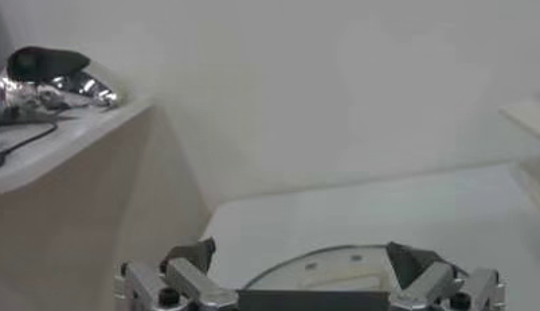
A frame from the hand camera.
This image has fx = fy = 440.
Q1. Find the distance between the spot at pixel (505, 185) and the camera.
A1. 61.9 centimetres.

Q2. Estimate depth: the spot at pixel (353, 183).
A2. 73.3 centimetres.

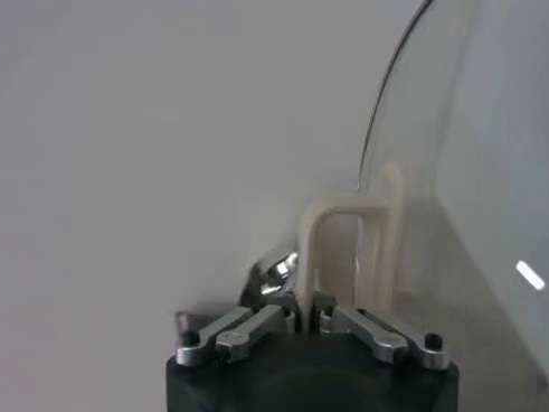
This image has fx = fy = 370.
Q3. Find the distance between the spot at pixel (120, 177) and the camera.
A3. 60.5 centimetres.

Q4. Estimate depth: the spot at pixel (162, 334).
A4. 77.6 centimetres.

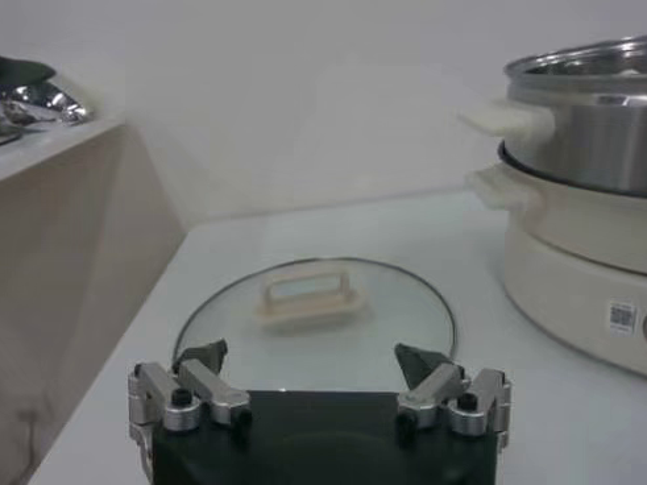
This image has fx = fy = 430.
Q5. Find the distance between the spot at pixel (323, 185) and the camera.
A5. 73.2 centimetres.

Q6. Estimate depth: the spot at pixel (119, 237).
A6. 76.1 centimetres.

